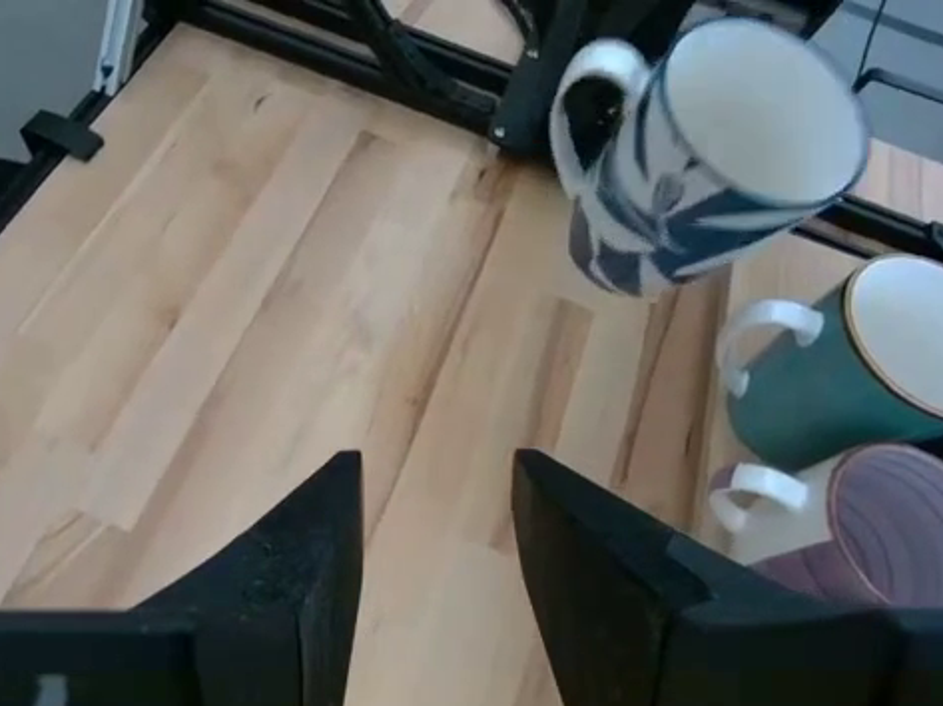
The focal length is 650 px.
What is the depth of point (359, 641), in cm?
38.3
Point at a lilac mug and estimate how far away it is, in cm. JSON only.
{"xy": [870, 529], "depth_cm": 29.0}
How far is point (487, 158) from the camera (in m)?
0.556
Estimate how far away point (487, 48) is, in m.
0.609
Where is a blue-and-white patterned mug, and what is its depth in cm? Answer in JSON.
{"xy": [736, 148], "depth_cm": 24.0}
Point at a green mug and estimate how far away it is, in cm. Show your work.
Position in the image: (892, 365)
Edges: (851, 277), (890, 439)
Size in pixels = sqrt((890 - 851)**2 + (439 - 277)**2) = 167 px
True size ~ 8.5 cm
Distance = focal length * true size / size in pixels = 650 * 8.5 / 167 = 33.1 cm
